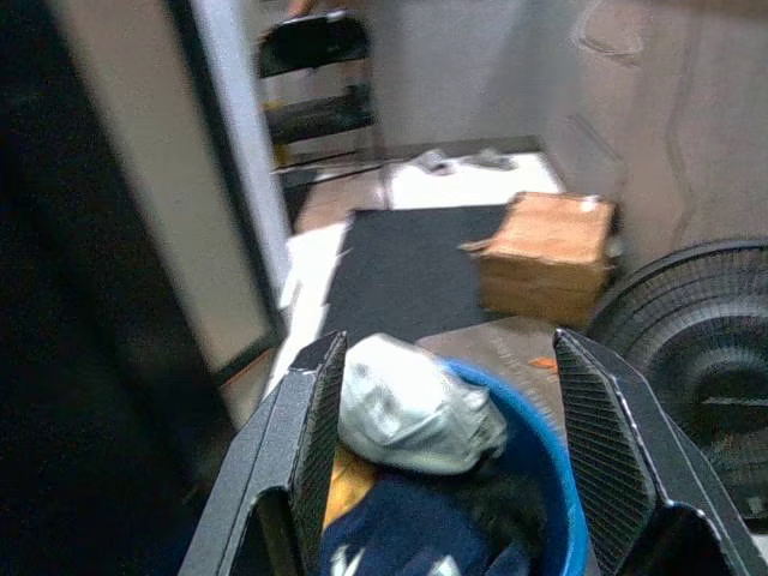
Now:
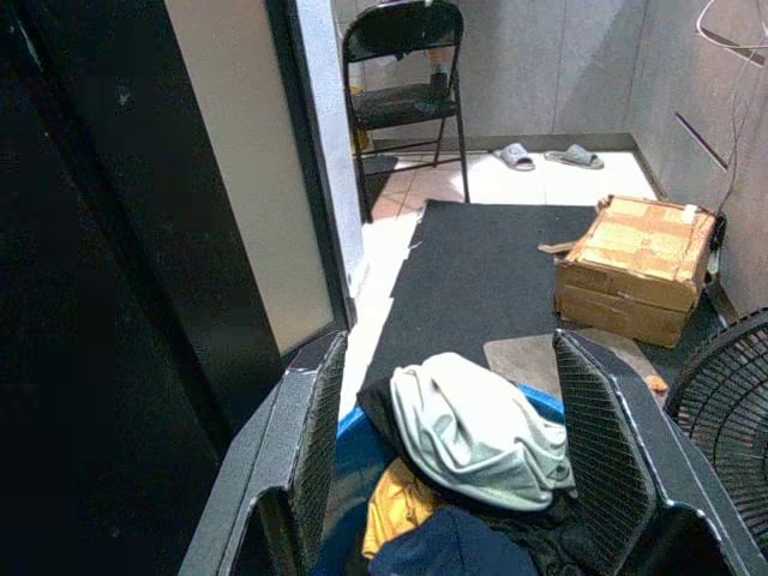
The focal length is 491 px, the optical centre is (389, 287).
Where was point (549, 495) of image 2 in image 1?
[471, 457]
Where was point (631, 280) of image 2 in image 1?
[543, 267]
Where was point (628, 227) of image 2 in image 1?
[536, 220]
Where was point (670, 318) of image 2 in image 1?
[580, 299]
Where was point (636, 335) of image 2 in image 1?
[553, 317]
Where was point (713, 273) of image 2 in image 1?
[614, 255]
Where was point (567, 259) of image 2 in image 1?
[485, 254]
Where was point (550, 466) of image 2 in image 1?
[470, 430]
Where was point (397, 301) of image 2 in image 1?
[331, 307]
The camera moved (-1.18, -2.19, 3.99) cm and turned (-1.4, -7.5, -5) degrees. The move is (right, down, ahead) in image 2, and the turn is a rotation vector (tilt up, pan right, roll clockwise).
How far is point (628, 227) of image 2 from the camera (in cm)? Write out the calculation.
Same point in image 1: (536, 220)
Lens distortion: small
Without the rotation = (536, 220) rotated by (1.4, 7.5, 5) degrees = (616, 221)
Parallax in x = 616 - 628 = -12 px
Pixels from centre = 616 - 389 = 227 px
Depth = (focal length * move right - pixels from centre * move ahead) / parallax = (491 * (-1.18) - 227 * 3.99) / (-12) = (-579.38 - 905.73) / (-12) = -1485.11 / (-12) = 123.8 cm
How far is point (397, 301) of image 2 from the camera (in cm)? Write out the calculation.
Same point in image 1: (331, 307)
Lens distortion: small
Without the rotation = (331, 307) rotated by (1.4, 7.5, 5) degrees = (394, 293)
Parallax in y = 293 - 301 = -8 px, too small to triangulate
Depth ~ 144.4 cm
